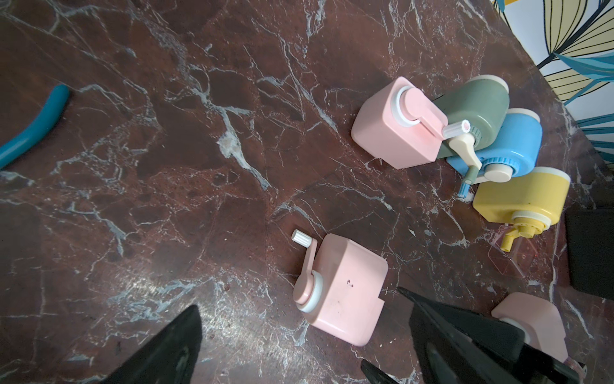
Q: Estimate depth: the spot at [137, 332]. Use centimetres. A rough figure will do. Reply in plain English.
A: Along the camera's viewing axis, the spot at [137, 332] is 18 centimetres out.
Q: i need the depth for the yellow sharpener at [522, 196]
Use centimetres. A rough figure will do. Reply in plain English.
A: From the lens, the yellow sharpener at [522, 196] is about 28 centimetres away.
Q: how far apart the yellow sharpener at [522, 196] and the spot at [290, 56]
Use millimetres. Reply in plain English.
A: Measured in 3D, the distance from the yellow sharpener at [522, 196] to the spot at [290, 56] is 333 millimetres.
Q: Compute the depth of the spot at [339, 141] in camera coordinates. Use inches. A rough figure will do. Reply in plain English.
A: The camera sees the spot at [339, 141] at a depth of 10 inches.
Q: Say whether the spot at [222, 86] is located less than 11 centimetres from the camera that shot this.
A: No.
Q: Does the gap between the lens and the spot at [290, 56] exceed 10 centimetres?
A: Yes.
